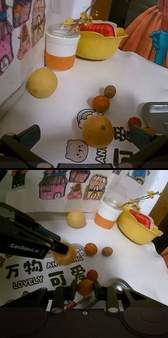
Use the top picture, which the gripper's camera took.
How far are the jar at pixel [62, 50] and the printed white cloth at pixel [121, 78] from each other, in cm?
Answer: 17.9 cm
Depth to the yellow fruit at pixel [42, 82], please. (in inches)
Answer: 9.5 in
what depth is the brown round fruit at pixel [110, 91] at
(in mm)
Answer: 291 mm
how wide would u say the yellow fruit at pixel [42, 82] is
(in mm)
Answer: 55 mm
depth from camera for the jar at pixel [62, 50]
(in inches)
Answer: 12.4 in
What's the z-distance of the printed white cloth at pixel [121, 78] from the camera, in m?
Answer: 0.380 m
